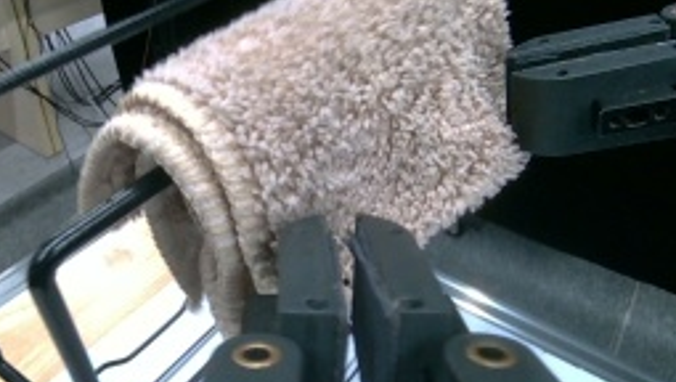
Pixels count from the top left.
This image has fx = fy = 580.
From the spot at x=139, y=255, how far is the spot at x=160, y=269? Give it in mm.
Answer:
roughly 25 mm
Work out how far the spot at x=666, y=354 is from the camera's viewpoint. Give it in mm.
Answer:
roughly 1187 mm
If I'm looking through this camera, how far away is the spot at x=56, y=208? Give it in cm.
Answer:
roughly 136.8 cm
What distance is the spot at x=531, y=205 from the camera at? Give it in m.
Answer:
roughly 1.262 m
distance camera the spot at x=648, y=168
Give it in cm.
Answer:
roughly 107.4 cm
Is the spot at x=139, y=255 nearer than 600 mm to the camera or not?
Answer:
yes
